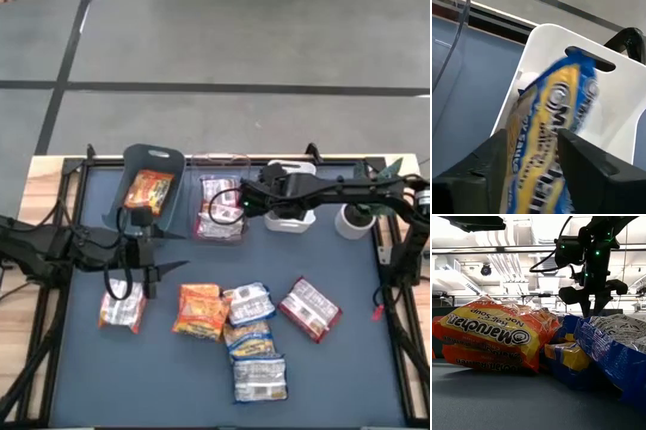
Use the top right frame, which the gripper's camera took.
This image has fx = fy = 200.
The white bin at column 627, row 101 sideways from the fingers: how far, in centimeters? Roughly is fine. Looks like 10cm to the right.
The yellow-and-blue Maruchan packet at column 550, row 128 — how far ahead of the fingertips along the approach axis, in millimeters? About 6mm.
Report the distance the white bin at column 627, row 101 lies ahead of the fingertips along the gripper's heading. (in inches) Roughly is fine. About 4in.
